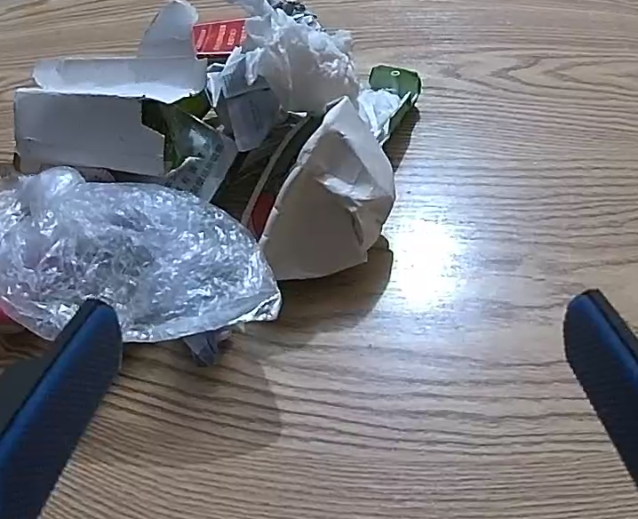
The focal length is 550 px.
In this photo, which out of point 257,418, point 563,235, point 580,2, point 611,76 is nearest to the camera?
point 257,418

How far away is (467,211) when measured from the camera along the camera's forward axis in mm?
272

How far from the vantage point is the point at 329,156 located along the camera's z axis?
0.722 feet

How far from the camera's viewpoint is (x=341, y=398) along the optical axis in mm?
221

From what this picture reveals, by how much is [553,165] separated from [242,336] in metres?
0.190

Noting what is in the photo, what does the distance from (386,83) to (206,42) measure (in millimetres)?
137

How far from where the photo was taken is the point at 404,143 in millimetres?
307

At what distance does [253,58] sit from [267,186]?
0.067 m

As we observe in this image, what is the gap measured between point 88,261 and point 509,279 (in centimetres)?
18.8

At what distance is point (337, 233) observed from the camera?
23.2 cm

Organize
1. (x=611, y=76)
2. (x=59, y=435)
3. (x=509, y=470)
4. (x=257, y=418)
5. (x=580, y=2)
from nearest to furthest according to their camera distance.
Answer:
(x=59, y=435), (x=509, y=470), (x=257, y=418), (x=611, y=76), (x=580, y=2)

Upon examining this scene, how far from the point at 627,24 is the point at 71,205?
0.421 meters

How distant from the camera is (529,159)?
288mm

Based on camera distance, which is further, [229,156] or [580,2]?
[580,2]

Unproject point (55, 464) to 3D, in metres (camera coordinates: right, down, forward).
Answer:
(-0.046, 0.038, 0.084)

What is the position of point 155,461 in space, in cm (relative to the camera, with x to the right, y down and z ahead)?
(-6.8, 8.7, 21.1)

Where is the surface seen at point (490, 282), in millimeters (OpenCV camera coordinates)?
(79, 12, 245)

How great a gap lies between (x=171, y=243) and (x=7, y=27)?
1.491 feet

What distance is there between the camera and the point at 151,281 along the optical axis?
211mm

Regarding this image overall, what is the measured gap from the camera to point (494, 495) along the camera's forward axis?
188mm

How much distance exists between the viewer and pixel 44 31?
463mm

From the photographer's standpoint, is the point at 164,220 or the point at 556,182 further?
the point at 556,182

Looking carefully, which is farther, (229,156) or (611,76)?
(611,76)
